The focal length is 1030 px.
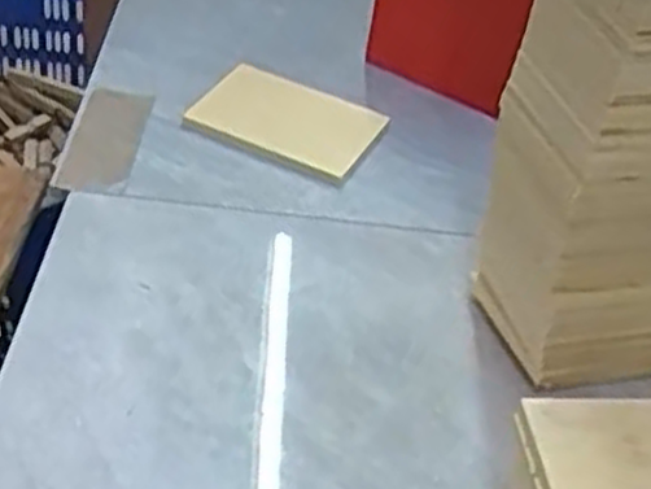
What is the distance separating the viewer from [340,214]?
57.8cm

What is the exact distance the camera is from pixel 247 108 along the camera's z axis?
627mm

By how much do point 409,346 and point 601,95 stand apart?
157 millimetres

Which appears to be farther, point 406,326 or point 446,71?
point 446,71

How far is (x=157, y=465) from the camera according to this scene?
43.1 centimetres

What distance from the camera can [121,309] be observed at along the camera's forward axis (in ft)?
1.623

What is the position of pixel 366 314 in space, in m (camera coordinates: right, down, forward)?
(0.020, 0.035, 0.518)

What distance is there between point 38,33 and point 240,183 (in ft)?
3.706

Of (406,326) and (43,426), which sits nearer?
(43,426)

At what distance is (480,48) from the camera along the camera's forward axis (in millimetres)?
803

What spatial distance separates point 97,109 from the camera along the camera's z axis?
2.058 feet

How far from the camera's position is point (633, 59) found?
391mm

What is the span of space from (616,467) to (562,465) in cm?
1.9

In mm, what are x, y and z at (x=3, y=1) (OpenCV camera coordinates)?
(-509, -384, 1595)

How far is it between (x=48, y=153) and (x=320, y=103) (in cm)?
107.6

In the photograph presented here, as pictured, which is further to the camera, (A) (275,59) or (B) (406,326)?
(A) (275,59)

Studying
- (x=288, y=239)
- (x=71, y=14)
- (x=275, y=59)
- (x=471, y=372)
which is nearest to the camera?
(x=471, y=372)

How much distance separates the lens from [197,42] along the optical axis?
28.49 inches

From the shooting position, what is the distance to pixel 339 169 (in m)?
0.607

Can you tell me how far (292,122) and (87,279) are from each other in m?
0.177

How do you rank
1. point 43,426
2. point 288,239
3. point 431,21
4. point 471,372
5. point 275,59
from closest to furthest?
point 43,426 < point 471,372 < point 288,239 < point 275,59 < point 431,21

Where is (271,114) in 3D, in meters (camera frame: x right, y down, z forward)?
(-0.033, -0.078, 0.622)

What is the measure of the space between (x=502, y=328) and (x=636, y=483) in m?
0.151
